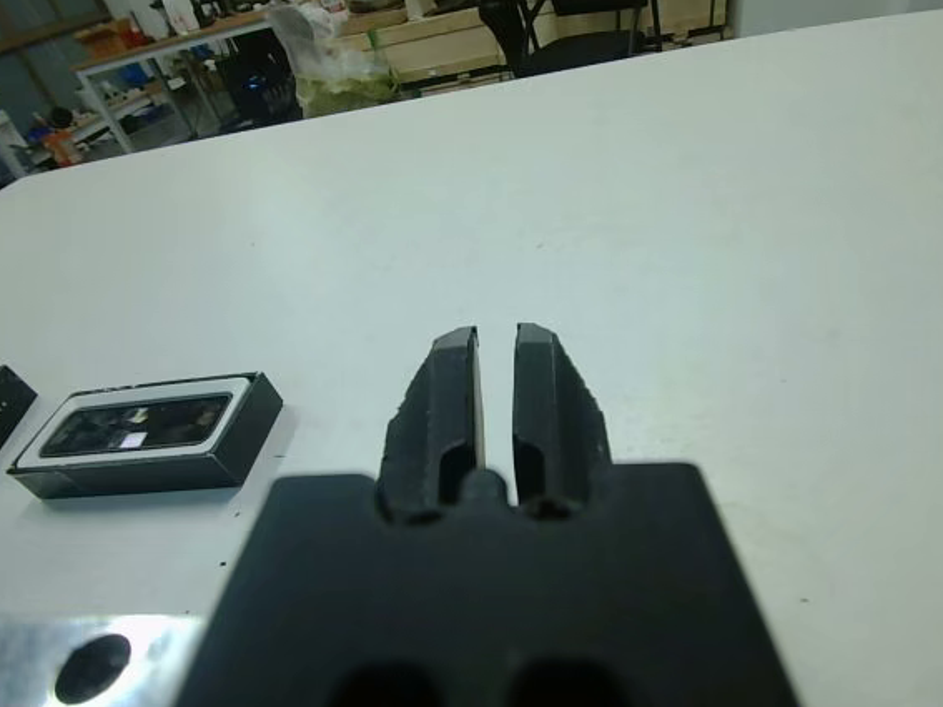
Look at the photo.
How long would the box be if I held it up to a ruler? 11.2 cm
